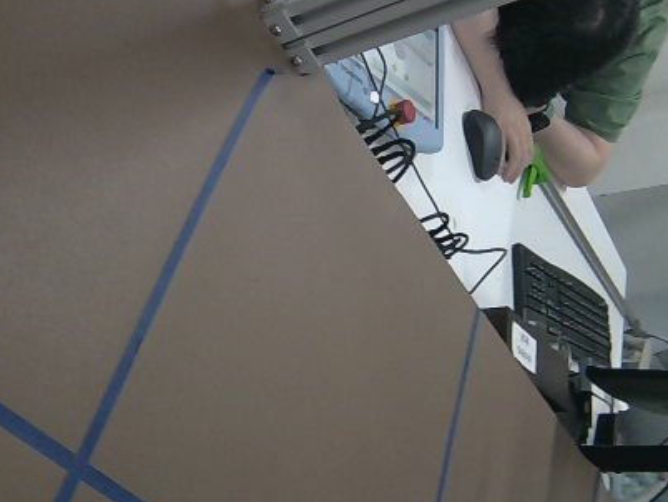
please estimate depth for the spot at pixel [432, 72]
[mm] That's 1049 mm.
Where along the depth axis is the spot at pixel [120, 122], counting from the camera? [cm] Looks like 48 cm.
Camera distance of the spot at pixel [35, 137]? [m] It's 0.43 m away.
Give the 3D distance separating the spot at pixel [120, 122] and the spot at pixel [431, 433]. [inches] They're about 17 in apart.
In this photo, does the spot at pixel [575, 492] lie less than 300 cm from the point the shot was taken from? Yes.
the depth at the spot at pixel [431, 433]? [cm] Depth: 76 cm.
